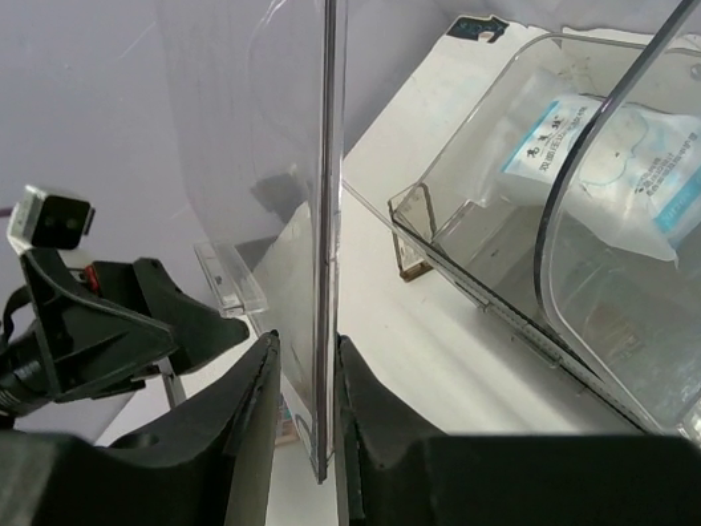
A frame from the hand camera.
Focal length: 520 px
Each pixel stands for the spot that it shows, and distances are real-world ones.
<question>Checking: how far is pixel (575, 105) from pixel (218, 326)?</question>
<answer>About 28.9 cm</answer>
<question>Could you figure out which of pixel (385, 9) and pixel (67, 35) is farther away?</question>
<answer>Pixel (385, 9)</answer>
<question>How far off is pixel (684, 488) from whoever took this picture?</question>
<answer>About 3.3 cm</answer>
